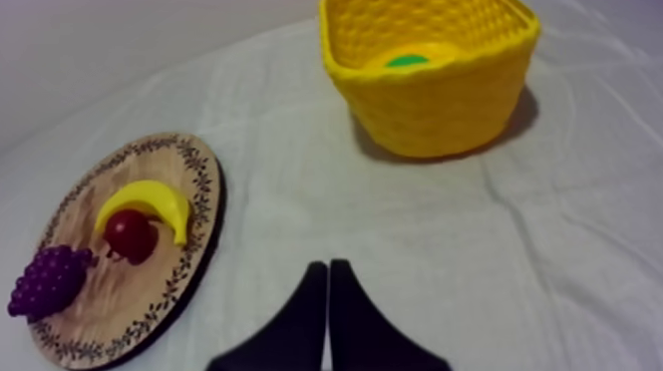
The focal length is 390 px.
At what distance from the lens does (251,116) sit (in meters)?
0.457

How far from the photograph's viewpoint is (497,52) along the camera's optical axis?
250 mm

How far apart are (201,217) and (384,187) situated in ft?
0.554

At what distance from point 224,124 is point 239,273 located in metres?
0.223

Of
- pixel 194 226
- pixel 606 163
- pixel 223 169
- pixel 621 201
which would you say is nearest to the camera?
pixel 621 201

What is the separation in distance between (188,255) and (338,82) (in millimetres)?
195

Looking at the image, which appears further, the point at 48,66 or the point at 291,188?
the point at 48,66

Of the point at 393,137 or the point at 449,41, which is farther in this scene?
the point at 449,41

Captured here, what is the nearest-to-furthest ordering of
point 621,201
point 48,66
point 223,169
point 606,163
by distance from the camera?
1. point 621,201
2. point 606,163
3. point 223,169
4. point 48,66

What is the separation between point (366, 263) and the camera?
281mm

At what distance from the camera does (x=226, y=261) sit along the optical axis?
1.046 feet

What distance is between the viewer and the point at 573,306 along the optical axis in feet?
0.689

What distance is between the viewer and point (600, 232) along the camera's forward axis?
236 millimetres

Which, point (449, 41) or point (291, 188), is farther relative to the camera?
point (449, 41)

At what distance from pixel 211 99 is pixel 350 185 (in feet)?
0.937

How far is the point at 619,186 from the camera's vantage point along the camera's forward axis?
0.254 m

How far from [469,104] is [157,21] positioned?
1.861 feet

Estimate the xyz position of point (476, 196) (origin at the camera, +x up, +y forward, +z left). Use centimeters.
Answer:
(-0.9, 29.2, -11.4)

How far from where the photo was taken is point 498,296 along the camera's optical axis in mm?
233

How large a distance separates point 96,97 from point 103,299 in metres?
0.523

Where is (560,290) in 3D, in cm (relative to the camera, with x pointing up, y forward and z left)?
(-7.1, 22.1, -15.3)

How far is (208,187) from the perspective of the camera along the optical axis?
14.59 inches

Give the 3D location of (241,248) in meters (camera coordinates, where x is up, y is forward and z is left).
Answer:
(-0.054, 0.323, 0.077)
